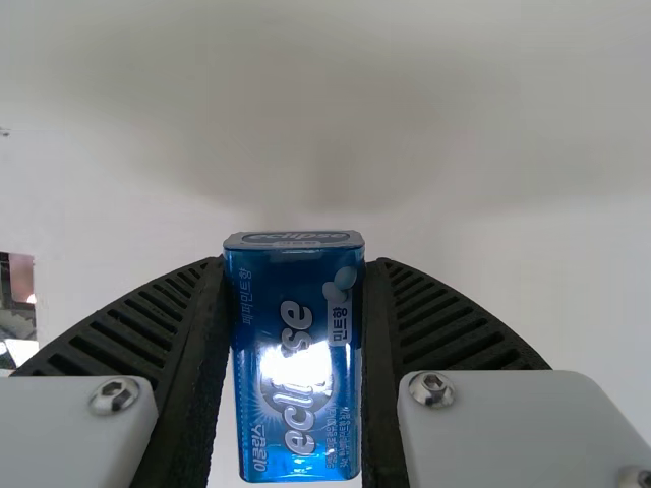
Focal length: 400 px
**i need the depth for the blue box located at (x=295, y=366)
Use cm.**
roughly 11.1 cm

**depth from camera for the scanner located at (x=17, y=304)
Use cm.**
roughly 19.1 cm

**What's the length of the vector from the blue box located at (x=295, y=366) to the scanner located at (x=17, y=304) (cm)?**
roughly 16.2 cm

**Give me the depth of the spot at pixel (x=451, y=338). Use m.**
roughly 0.083 m

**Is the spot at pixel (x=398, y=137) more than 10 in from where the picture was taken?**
no

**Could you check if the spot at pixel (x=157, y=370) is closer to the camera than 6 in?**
yes

